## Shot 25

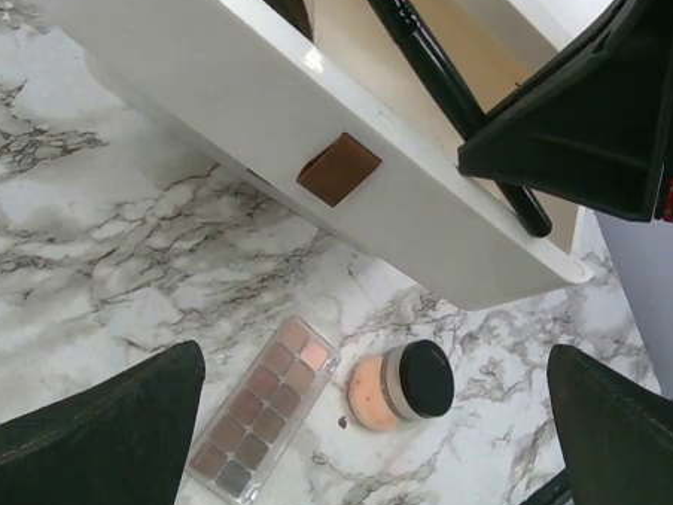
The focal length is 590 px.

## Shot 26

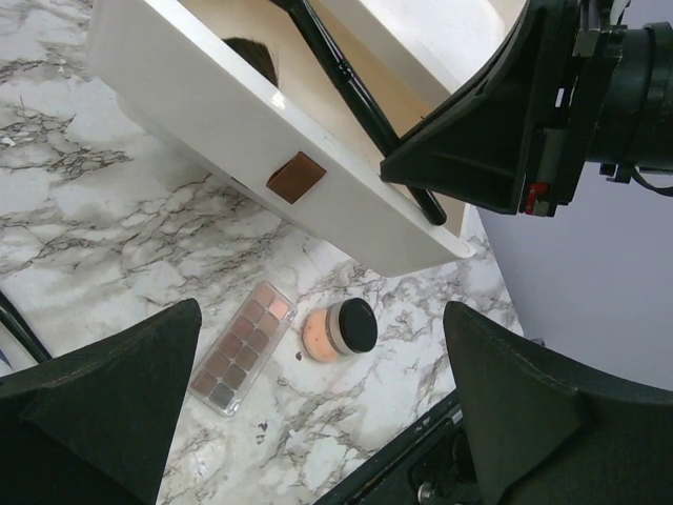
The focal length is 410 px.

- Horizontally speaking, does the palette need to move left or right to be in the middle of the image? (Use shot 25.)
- Right
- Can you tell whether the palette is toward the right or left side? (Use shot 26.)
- Left
